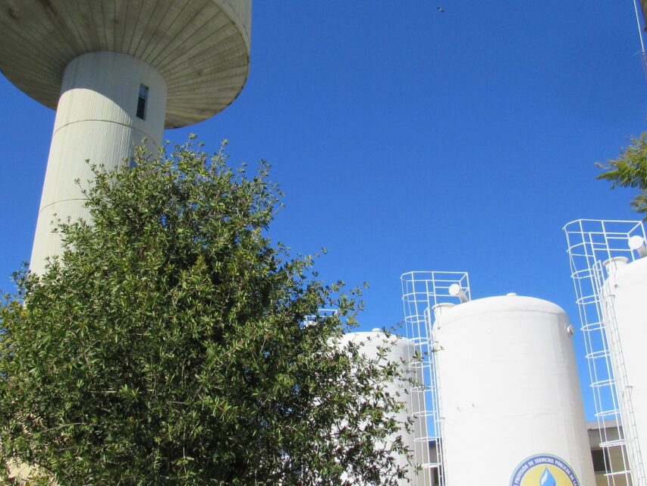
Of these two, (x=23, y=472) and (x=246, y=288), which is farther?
(x=23, y=472)

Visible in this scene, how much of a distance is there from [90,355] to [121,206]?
2.72 metres

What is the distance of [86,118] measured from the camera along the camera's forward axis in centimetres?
1694

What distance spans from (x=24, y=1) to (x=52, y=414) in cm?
1362

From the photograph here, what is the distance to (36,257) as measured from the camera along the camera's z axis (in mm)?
15500

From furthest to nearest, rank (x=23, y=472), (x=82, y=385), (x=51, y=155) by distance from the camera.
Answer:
(x=51, y=155) > (x=23, y=472) > (x=82, y=385)

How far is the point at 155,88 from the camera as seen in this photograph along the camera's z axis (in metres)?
18.8

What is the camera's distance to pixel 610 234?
22065 millimetres

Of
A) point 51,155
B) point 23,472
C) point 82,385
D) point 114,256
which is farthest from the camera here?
point 51,155

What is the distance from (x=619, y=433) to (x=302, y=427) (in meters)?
15.3

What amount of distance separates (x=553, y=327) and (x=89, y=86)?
53.7ft

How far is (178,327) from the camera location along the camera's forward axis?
7.45 m

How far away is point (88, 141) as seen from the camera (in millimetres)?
16635

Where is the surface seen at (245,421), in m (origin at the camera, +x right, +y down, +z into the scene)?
(-0.94, 2.12, 7.59)

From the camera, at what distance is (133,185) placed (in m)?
9.33

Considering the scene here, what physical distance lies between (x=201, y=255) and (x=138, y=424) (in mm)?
2400

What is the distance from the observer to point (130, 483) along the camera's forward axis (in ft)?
23.0

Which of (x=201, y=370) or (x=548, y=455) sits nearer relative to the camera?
(x=201, y=370)

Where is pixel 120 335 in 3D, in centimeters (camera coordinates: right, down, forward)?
(-233, 106, 724)

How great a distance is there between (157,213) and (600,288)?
1658 centimetres

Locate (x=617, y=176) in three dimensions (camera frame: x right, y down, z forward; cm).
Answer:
(559, -127, 1256)

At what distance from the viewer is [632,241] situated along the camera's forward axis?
2074 centimetres
